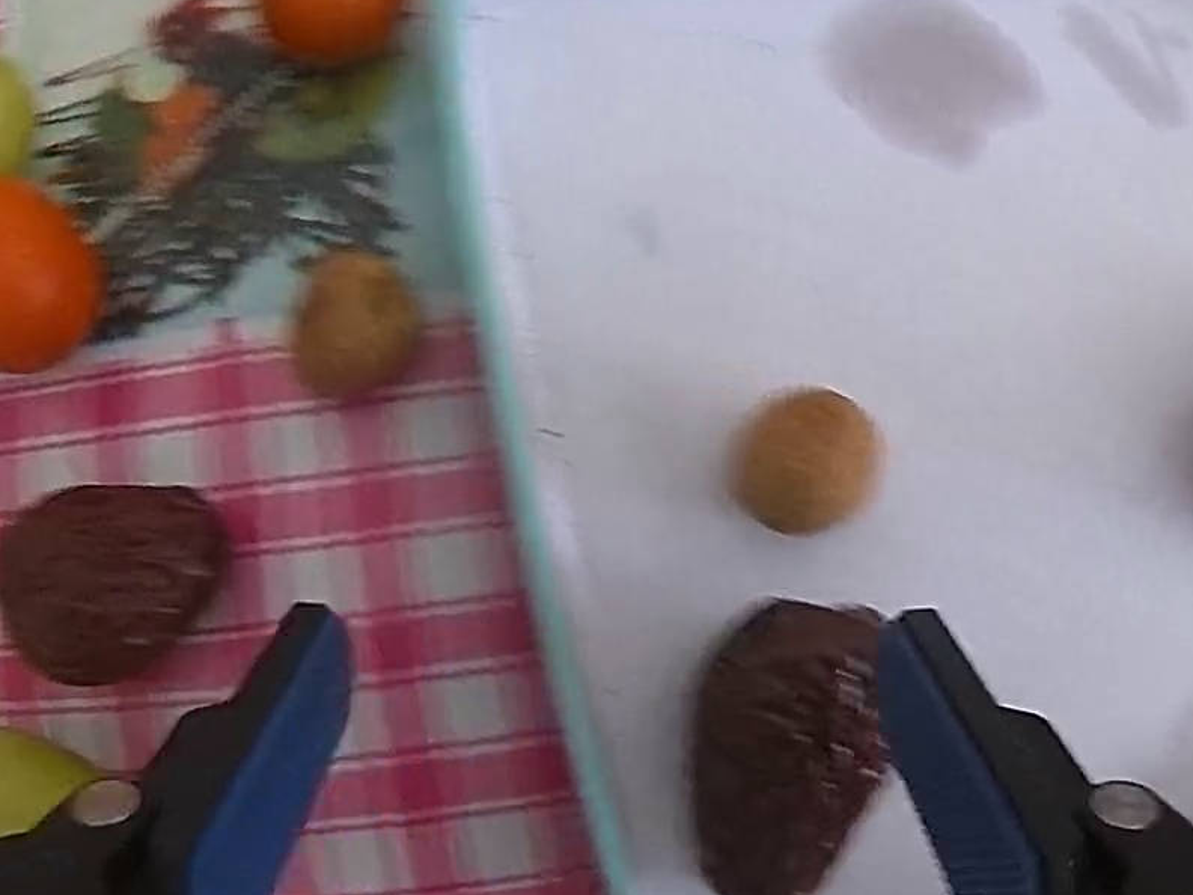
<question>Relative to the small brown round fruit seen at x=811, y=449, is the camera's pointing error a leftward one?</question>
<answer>Yes</answer>
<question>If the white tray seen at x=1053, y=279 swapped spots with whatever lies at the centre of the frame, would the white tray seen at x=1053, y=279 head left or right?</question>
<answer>Left</answer>
